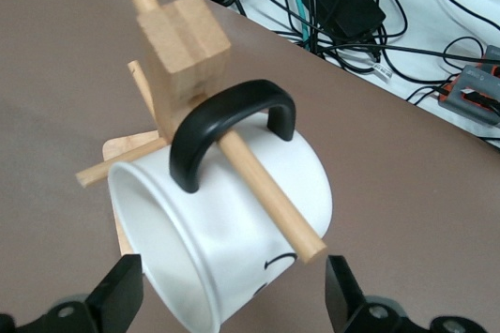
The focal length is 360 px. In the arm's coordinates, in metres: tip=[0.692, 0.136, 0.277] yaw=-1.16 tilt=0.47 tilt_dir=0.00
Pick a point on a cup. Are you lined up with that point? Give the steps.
Cup: pixel (234, 222)
Going straight down, the gripper lands at: (233, 279)
Error right in the image ≈ -0.002 m
Error up in the image ≈ 0.023 m
Image right, in the arm's axes = (cos(yaw), sin(yaw)) = (cos(-1.16), sin(-1.16)) = (0.399, -0.917)
Image up, in the arm's axes = (-sin(yaw), cos(yaw)) = (0.917, 0.399)
Move = error right × image right + error up × image up = -0.002 × (0.399, -0.917) + 0.023 × (0.917, 0.399) = (0.020, 0.011) m
New position = tip + move = (0.692, 0.136) + (0.020, 0.011) = (0.712, 0.147) m
Distance to move = √(0.020² + 0.011²) = 0.023 m
Lined up (within 0.02 m)? 0.023 ≥ 0.02, so no
